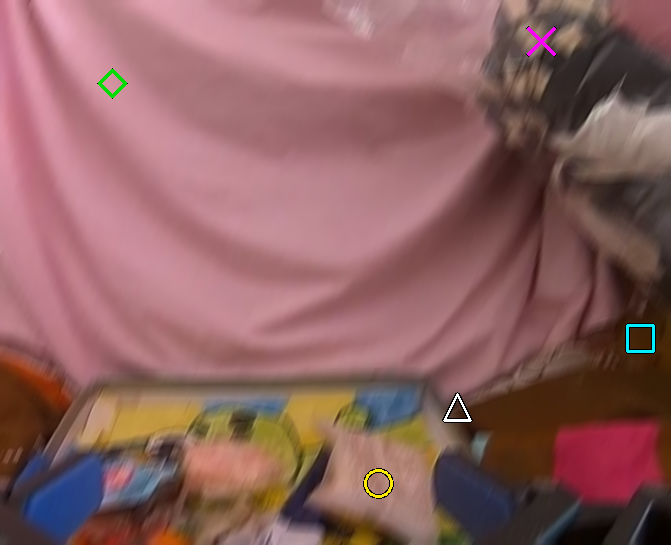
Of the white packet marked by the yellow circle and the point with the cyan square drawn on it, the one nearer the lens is the white packet marked by the yellow circle.
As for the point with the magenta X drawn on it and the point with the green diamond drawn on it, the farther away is the point with the green diamond drawn on it.
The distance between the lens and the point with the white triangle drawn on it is 48.8 cm.
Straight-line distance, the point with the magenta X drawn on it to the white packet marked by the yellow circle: 34.6 cm.
